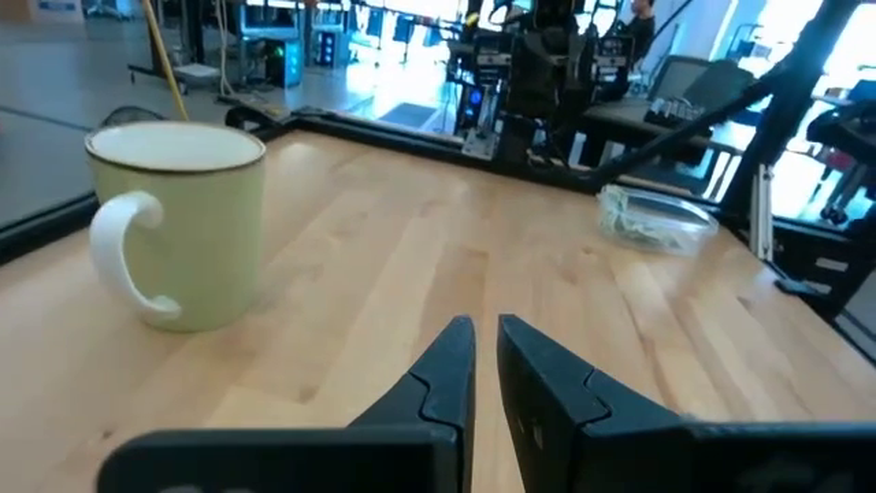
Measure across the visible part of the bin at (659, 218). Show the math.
True size: about 14.4 cm
Edge pixels: (599, 207), (710, 235)
Apparent size = sqrt((710 - 599)^2 + (235 - 207)^2) = 114 px
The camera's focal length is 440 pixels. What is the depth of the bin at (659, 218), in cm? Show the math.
Depth = focal length * true size / apparent size = 440 * 14.4 / 114 = 55.6 cm
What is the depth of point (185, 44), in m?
4.838
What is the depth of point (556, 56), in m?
0.525
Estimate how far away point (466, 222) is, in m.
0.558
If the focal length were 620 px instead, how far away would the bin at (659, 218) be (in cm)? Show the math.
Depth = focal length * true size / apparent size = 620 * 14.4 / 114 = 78.3 cm
